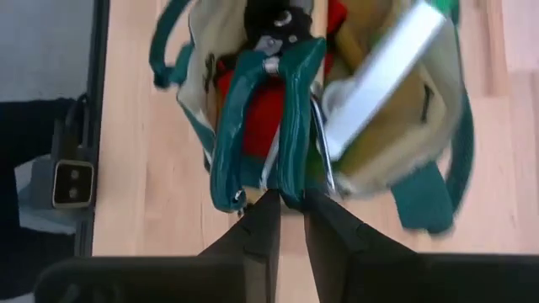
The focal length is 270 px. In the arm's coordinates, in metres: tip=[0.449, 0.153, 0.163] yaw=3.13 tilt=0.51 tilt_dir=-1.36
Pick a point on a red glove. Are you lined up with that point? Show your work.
Red glove: at (268, 119)
Going straight down, the gripper lands at: (293, 199)
Error right in the picture ≈ -0.011 m
Error up in the picture ≈ 0.037 m
Picture right, in the arm's axes = (cos(yaw), sin(yaw)) = (cos(3.13), sin(3.13)) = (-1.000, 0.012)
Picture up, in the arm's axes = (-sin(yaw), cos(yaw)) = (-0.012, -1.000)
Move = error right × picture right + error up × picture up = -0.011 × (-1.000, 0.012) + 0.037 × (-0.012, -1.000) = (0.011, -0.037) m
Goal = tip + move = (0.449, 0.153) + (0.011, -0.037) = (0.460, 0.116) m
Length of the move = √(0.011² + (-0.037)²) = 0.039 m
Lined up (within 0.02 m)? 0.039 ≥ 0.02, so no
